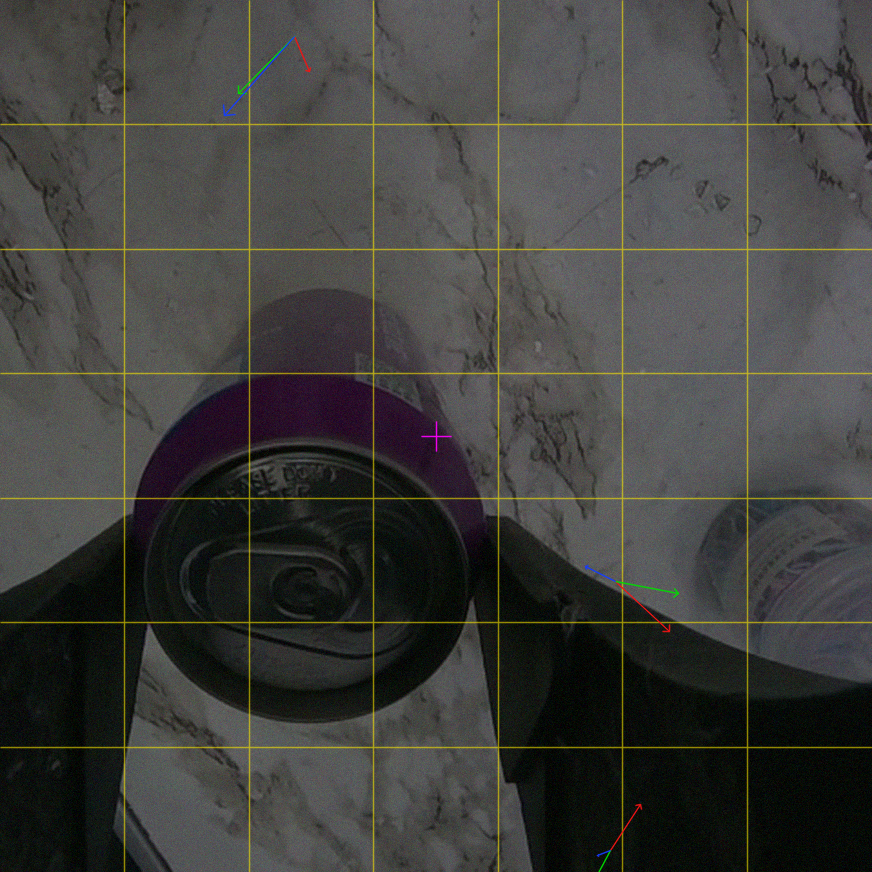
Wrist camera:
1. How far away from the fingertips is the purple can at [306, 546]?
3.2cm.
